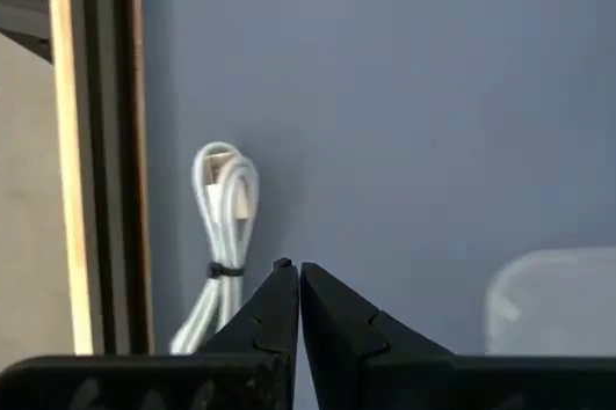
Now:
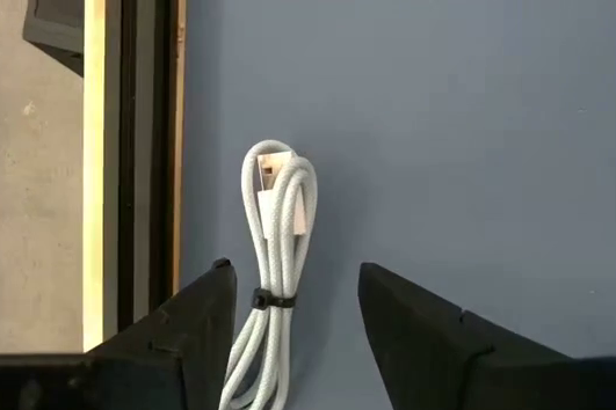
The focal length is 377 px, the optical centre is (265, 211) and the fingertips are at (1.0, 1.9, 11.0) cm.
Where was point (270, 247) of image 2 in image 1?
[220, 230]
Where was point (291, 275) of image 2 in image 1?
[238, 252]
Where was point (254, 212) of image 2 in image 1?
[205, 202]
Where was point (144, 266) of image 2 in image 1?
[122, 248]
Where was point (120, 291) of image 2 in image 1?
[104, 268]
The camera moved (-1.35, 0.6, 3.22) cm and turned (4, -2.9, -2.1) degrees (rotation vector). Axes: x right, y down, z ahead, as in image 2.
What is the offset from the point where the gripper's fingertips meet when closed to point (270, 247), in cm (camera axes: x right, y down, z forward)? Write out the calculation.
Match in image 1: (220, 230)
Lens distortion: small
With the camera's turn undone = (220, 230) rotated by (-4, 2.9, 2.1) degrees = (238, 255)
Shift in x = 238 - 270 = -32 px
Pixels from centre = 238 - 265 = -27 px
Depth = (focal length * move right - pixels from centre * move ahead) / shift = (377 * (-1.35) - (-27) * 3.22) / (-32) = (-508.95 - (-86.94)) / (-32) = -422.01 / (-32) = 13.2 cm
Right of the camera = (x - centre x) * depth / focal length = (270 - 265) * 13.2 / 377 = 0.2 cm
Down from the camera = (y - centre y) * depth / focal length = (247 - 211) * 13.2 / 377 = 1.3 cm
Offset = (right, down, depth) - fingertips = (0.2, 1.3, 13.2) - (1.0, 1.9, 11.0) = (-0.8, -0.6, 2.2) cm
Between the fingers? no
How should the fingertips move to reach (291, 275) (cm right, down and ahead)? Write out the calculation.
Match in image 1: (238, 252)
Lens distortion: small
With the camera's turn undone = (238, 252) rotated by (-4, 2.9, 2.1) degrees = (255, 278)
Shift in x = 255 - 291 = -36 px
Pixels from centre = 255 - 265 = -10 px
Depth = (focal length * move right - pixels from centre * move ahead) / shift = (377 * (-1.35) - (-10) * 3.22) / (-36) = (-508.95 - (-32.2)) / (-36) = -476.75 / (-36) = 13.2 cm
Right of the camera = (x - centre x) * depth / focal length = (291 - 265) * 13.2 / 377 = 0.9 cm
Down from the camera = (y - centre y) * depth / focal length = (275 - 211) * 13.2 / 377 = 2.2 cm
Offset = (right, down, depth) - fingertips = (0.9, 2.2, 13.2) - (1.0, 1.9, 11.0) = (-0.1, 0.3, 2.2) cm
Between the fingers? no
